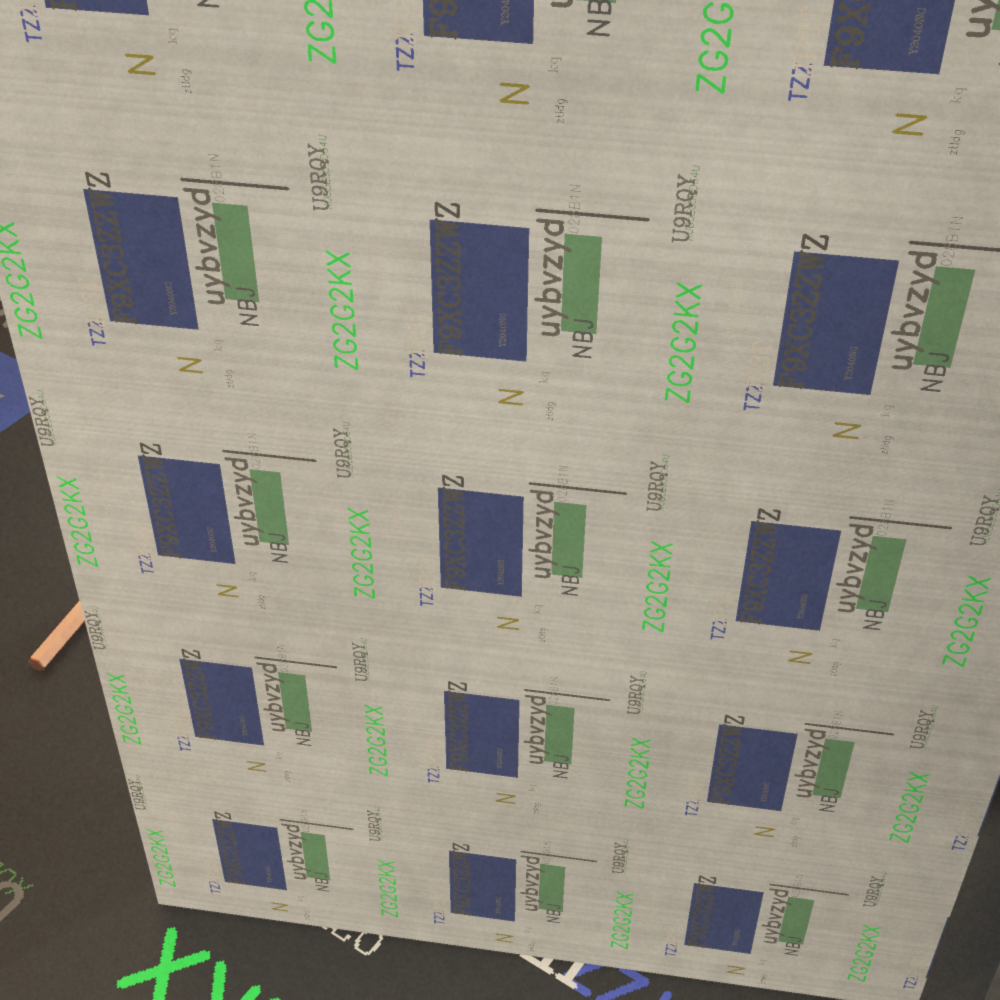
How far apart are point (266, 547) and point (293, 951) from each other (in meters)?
0.14

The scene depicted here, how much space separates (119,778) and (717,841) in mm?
187

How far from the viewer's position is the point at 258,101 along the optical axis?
24.9 cm

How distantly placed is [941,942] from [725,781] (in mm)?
110

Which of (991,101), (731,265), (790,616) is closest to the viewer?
(991,101)

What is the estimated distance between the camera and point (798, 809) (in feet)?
1.15

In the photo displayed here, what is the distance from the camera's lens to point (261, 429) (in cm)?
29.8

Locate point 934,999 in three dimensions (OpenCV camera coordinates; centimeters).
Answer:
(11.4, 13.1, 40.3)

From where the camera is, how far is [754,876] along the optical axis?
0.37 metres

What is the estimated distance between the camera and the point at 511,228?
0.848 feet

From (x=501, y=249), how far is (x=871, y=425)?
0.241 ft

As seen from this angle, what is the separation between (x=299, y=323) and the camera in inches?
10.98

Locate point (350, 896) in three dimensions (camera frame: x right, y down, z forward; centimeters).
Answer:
(-3.9, 10.4, 40.5)

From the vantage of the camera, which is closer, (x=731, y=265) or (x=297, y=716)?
(x=731, y=265)

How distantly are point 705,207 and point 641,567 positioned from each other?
0.08 meters

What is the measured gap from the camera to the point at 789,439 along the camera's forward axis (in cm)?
28.0

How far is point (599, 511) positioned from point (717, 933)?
0.478 feet

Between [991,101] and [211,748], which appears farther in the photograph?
[211,748]

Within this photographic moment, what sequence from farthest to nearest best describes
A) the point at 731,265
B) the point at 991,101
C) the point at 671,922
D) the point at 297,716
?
1. the point at 671,922
2. the point at 297,716
3. the point at 731,265
4. the point at 991,101

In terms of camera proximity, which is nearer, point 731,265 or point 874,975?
point 731,265

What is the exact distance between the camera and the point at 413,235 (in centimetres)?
26.2

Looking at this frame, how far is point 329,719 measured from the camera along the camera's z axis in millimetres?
355

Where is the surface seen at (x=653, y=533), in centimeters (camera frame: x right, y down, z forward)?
(3.0, 0.7, 30.0)
